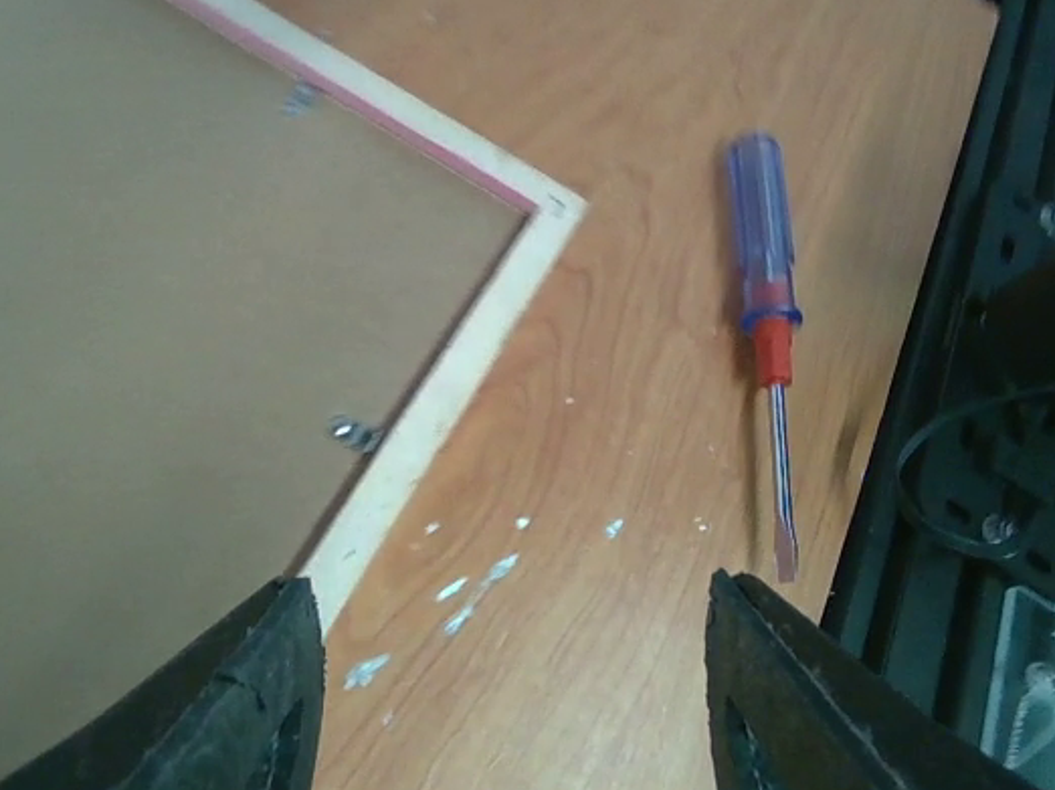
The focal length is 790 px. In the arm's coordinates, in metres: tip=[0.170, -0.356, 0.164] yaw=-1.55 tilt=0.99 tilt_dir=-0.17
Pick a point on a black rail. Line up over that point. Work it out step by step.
Black rail: at (995, 457)
Where the gripper would land: (361, 721)
Gap right in the picture ≈ 0.226 m
Gap up in the picture ≈ 0.094 m
Picture right, in the arm's axes = (cos(yaw), sin(yaw)) = (cos(-1.55), sin(-1.55)) = (0.021, -1.000)
Picture up, in the arm's axes = (-sin(yaw), cos(yaw)) = (1.000, 0.021)
Move = gap right × picture right + gap up × picture up = 0.226 × (0.021, -1.000) + 0.094 × (1.000, 0.021) = (0.099, -0.224) m
New position = tip + move = (0.170, -0.356) + (0.099, -0.224) = (0.269, -0.580) m
Length of the move = √(0.099² + (-0.224)²) = 0.245 m
Already lined up (within 0.02 m)? 0.245 ≥ 0.02, so no
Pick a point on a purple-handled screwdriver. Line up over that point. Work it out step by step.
Purple-handled screwdriver: at (764, 285)
Where the gripper would land: (361, 721)
Gap right in the picture ≈ 0.139 m
Gap up in the picture ≈ 0.156 m
Picture right, in the arm's axes = (cos(yaw), sin(yaw)) = (cos(-1.55), sin(-1.55)) = (0.021, -1.000)
Picture up, in the arm's axes = (-sin(yaw), cos(yaw)) = (1.000, 0.021)
Move = gap right × picture right + gap up × picture up = 0.139 × (0.021, -1.000) + 0.156 × (1.000, 0.021) = (0.159, -0.136) m
New position = tip + move = (0.170, -0.356) + (0.159, -0.136) = (0.329, -0.492) m
Length of the move = √(0.159² + (-0.136)²) = 0.209 m
Already lined up (within 0.02 m)? 0.209 ≥ 0.02, so no
